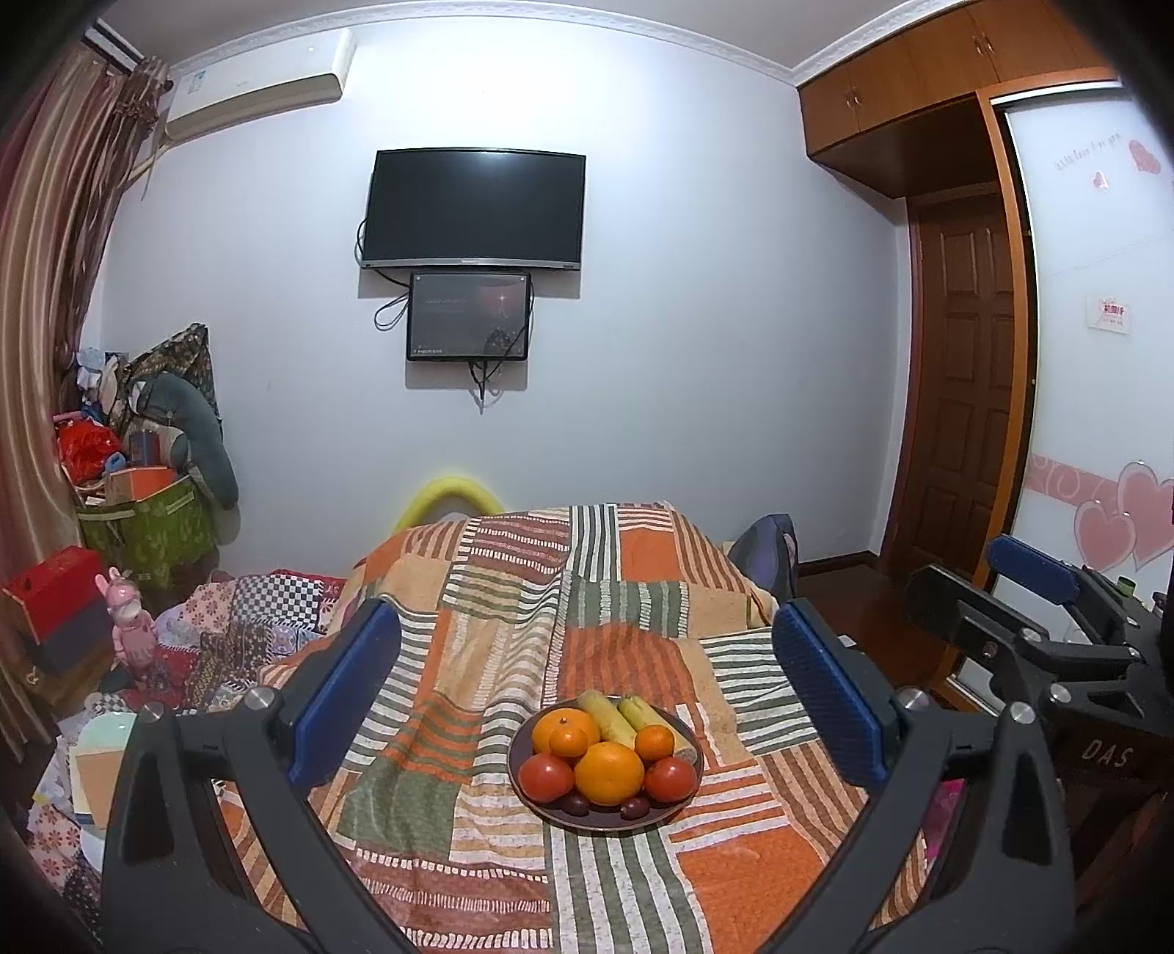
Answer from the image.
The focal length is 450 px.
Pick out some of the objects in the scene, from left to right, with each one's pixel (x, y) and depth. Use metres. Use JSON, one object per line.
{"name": "black flat-screen television", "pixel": [426, 207], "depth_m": 1.212}
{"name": "small black monitor", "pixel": [453, 315], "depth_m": 1.322}
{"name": "red tomato", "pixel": [543, 778], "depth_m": 0.324}
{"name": "orange fruit", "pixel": [566, 718], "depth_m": 0.396}
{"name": "orange fruit", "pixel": [569, 742], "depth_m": 0.345}
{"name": "dark round plate", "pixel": [599, 820], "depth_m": 0.312}
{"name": "orange fruit", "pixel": [608, 773], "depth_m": 0.328}
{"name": "orange fruit", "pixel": [654, 743], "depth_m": 0.356}
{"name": "red tomato", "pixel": [671, 780], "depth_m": 0.323}
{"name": "dark blue backpack", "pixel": [767, 553], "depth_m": 1.617}

